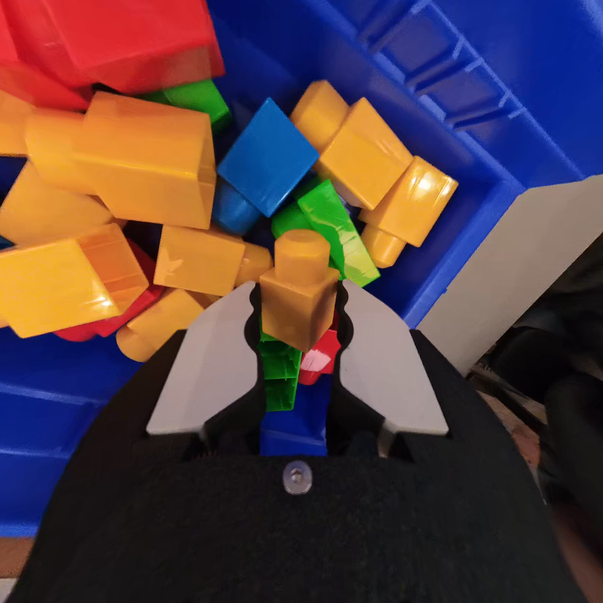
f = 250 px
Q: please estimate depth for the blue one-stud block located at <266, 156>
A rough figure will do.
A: Approx. 4 inches
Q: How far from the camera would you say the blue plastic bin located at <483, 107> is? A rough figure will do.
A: Approx. 4 inches
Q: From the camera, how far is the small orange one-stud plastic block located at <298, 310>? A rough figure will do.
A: Approx. 5 inches
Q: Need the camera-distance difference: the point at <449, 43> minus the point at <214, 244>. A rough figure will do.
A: Approx. -2 inches
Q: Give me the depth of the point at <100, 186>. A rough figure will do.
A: Approx. 4 inches
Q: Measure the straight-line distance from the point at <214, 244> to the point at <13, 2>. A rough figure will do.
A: Approx. 3 inches
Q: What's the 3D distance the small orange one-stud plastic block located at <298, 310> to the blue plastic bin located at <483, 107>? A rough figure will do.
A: Approx. 4 inches
